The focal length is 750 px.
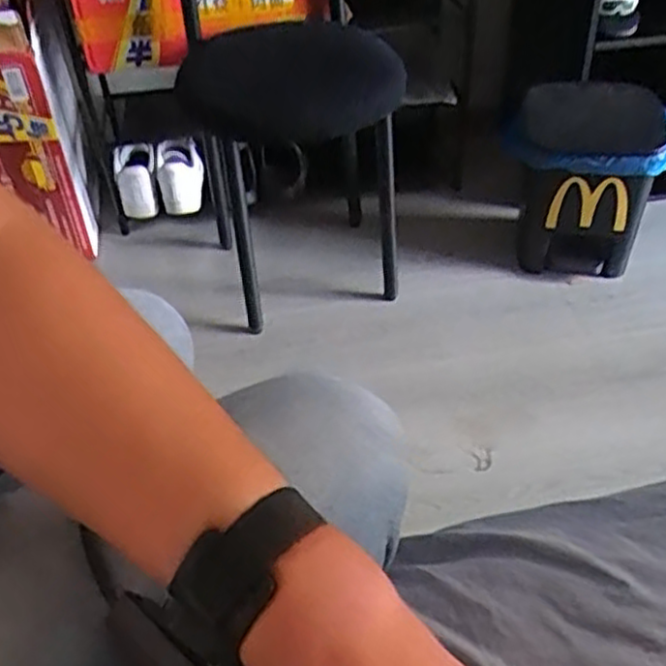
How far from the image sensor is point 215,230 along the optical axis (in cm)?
168.1

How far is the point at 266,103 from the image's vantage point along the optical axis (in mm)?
1381

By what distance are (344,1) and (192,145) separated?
51.2 centimetres

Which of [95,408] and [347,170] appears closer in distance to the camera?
[95,408]

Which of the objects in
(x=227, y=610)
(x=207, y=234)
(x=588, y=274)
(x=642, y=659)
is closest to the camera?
(x=227, y=610)

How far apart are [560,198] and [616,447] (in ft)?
1.75

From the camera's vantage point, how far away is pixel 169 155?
5.417ft

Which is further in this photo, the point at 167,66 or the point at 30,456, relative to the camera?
the point at 167,66

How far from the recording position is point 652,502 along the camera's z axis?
0.52 meters

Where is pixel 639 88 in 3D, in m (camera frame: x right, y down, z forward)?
(0.567, -0.452, 1.393)

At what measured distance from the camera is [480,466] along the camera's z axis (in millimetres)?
1161

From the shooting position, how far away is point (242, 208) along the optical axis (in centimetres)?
131.2

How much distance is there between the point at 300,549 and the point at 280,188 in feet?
5.21

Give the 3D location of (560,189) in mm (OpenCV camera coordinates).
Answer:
(427, -269, 1408)

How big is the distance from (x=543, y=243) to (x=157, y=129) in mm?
856

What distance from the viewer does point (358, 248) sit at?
1.66m

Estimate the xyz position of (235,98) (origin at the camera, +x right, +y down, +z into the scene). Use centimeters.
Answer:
(-18.2, -43.8, 139.7)

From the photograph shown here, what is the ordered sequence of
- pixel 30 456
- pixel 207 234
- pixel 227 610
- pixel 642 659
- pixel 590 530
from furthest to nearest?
pixel 207 234
pixel 590 530
pixel 642 659
pixel 30 456
pixel 227 610

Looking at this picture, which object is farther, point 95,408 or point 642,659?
point 642,659

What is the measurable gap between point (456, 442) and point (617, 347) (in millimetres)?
367

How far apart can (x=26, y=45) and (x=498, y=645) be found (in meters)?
1.26

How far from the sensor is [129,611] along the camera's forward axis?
1.045 ft

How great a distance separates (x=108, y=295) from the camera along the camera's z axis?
0.34 meters
